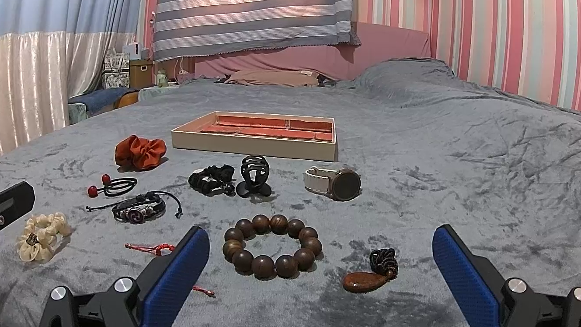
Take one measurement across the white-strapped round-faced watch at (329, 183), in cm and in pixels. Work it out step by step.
Physical span ≈ 7.9 cm
Opposite edges: (304, 182), (361, 186)
Span in the image = √((361 - 304)² + (186 - 182)²) = 57 px
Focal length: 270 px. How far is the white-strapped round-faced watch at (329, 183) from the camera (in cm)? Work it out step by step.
Distance from the camera = focal length × physical span / span in the image = 270 × 7.9 / 57 = 37.4 cm
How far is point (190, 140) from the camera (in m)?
0.488
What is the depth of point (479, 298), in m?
0.065
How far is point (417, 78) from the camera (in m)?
1.638
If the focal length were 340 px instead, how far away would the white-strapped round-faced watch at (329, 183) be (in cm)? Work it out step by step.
Distance from the camera = focal length × physical span / span in the image = 340 × 7.9 / 57 = 47.1 cm
